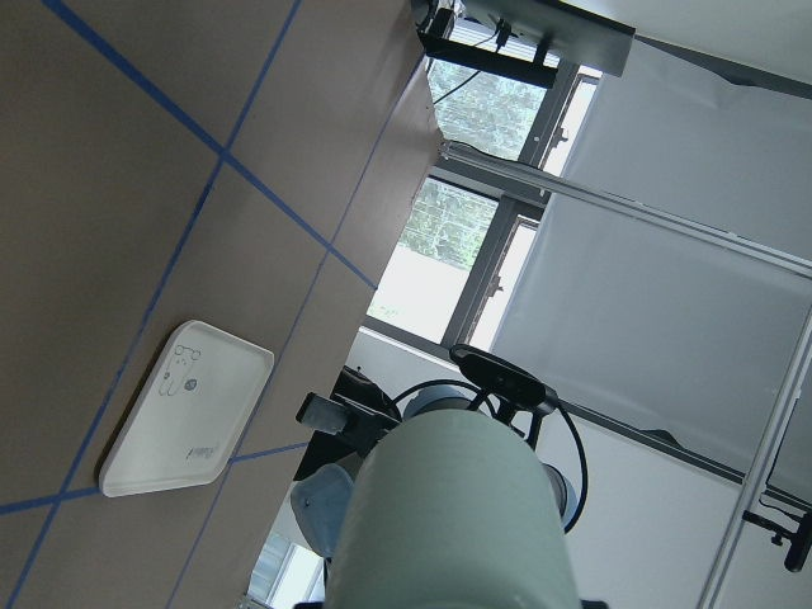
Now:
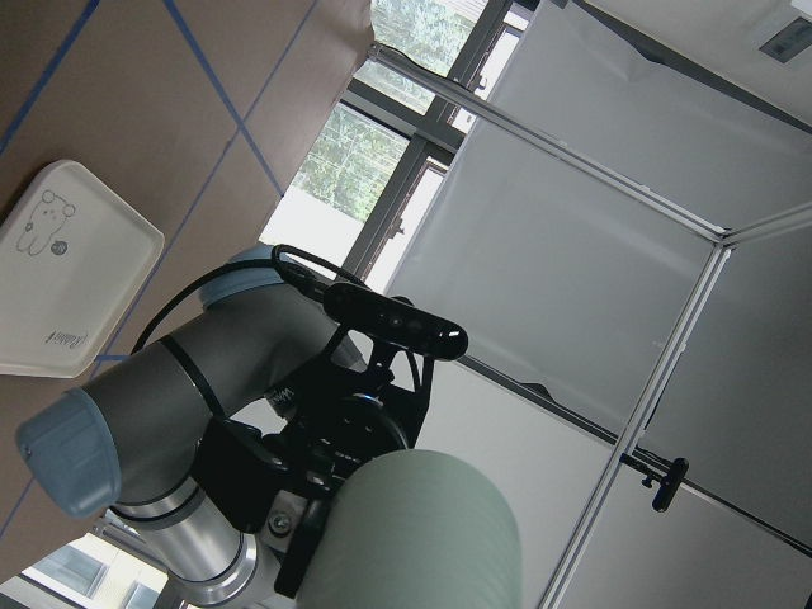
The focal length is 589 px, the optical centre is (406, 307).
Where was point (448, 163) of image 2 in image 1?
[538, 218]
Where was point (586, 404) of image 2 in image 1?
[719, 448]
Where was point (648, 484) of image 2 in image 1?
[778, 541]
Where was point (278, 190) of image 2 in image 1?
[370, 285]
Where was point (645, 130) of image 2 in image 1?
[743, 154]
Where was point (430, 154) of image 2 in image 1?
[520, 212]
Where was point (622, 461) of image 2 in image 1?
[745, 518]
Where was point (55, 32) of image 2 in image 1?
[174, 234]
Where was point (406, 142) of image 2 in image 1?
[495, 204]
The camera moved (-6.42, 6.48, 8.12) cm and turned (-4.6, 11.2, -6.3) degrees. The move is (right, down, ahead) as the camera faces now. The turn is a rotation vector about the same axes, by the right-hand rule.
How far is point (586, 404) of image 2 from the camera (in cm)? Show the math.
In image 1: (719, 448)
Lens distortion: small
Corrected for the turn = (719, 448) rotated by (4.6, -11.2, 6.3) degrees = (567, 415)
Parallax in x = 567 - 586 = -19 px
Pixels from centre = 567 - 406 = 161 px
Depth = (focal length * move right - pixels from centre * move ahead) / parallax = (589 * (-6.42) - 161 * 8.12) / (-19) = (-3781.38 - 1307.32) / (-19) = -5088.7 / (-19) = 267.8 cm
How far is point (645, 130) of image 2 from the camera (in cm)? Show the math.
In image 1: (743, 154)
Lens distortion: small
Corrected for the turn = (743, 154) rotated by (4.6, -11.2, 6.3) degrees = (625, 148)
Parallax in x = 625 - 645 = -20 px
Pixels from centre = 625 - 406 = 219 px
Depth = (focal length * move right - pixels from centre * move ahead) / parallax = (589 * (-6.42) - 219 * 8.12) / (-20) = (-3781.38 - 1778.28) / (-20) = -5559.66 / (-20) = 278.0 cm
